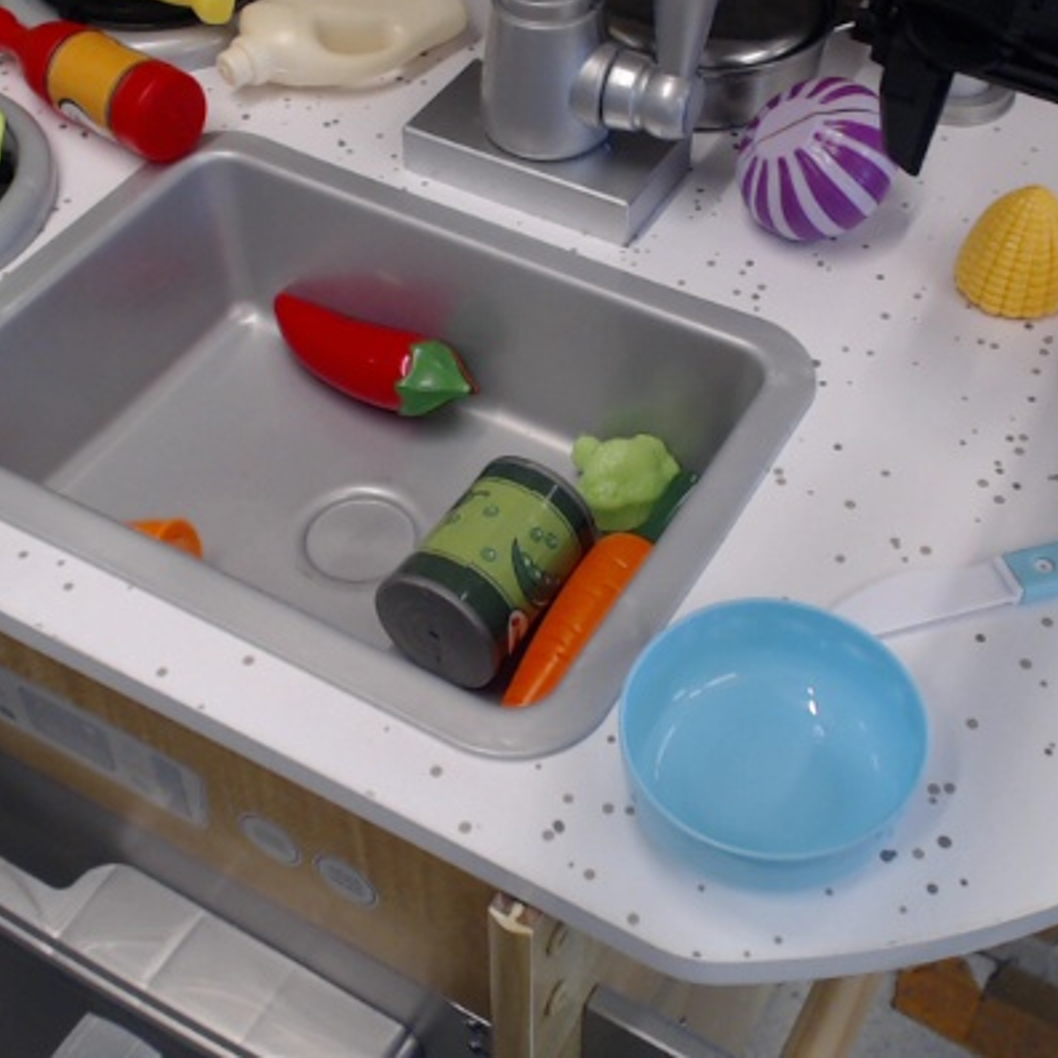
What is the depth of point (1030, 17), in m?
0.395
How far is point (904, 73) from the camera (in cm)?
42.4
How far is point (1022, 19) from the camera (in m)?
0.397
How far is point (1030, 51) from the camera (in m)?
0.403
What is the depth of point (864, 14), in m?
0.428
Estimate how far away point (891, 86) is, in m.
0.431
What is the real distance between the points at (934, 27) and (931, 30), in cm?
0.1
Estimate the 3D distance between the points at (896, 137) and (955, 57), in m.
0.030
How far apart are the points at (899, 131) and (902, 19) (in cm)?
3.5
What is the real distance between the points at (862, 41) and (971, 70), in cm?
3.0
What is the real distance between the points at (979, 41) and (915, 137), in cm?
3.3
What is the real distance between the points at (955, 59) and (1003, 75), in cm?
1.3
